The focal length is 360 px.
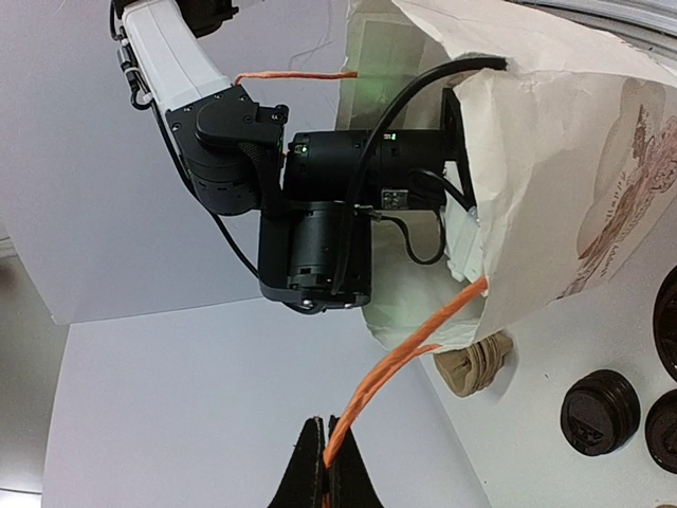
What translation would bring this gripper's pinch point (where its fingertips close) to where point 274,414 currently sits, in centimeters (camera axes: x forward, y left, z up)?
(61.7, 11.5, -30.3)

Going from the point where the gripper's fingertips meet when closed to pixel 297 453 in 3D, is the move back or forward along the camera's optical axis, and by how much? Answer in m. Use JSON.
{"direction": "back", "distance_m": 0.020}

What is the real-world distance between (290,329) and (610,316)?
0.74 metres

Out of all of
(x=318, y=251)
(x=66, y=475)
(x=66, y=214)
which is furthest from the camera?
(x=66, y=214)

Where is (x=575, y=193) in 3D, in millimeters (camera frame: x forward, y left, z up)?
(114, -94, 21)

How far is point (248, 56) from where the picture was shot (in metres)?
0.62

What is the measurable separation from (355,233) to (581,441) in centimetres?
34.3

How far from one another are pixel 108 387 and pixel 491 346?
2.736ft

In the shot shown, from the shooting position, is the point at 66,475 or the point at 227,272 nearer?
the point at 66,475

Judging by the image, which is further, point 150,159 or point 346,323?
point 346,323

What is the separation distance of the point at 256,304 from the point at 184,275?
0.699 feet

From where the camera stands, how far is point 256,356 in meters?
0.83

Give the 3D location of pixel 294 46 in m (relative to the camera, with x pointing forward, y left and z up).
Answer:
(0.633, 0.067, 0.397)

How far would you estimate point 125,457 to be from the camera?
59.1cm

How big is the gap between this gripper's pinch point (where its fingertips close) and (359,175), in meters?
0.15

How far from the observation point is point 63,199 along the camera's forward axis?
67.9cm

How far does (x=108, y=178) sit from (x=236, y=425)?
60.4 cm

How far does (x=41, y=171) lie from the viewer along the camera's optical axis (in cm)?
62.7

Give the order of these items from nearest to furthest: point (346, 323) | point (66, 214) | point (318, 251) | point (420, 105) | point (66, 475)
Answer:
point (318, 251) → point (420, 105) → point (66, 475) → point (66, 214) → point (346, 323)

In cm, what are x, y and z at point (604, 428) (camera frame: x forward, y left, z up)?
(25.3, -27.4, -17.9)

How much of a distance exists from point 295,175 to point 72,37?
657mm

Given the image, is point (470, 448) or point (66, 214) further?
point (66, 214)

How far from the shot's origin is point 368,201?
0.773 ft

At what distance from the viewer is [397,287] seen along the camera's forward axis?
0.852ft

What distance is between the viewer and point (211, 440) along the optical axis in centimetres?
64.8

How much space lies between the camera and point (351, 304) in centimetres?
21.1

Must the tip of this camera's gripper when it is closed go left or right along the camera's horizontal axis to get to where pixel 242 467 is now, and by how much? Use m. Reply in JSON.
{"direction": "left", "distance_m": 0.169}
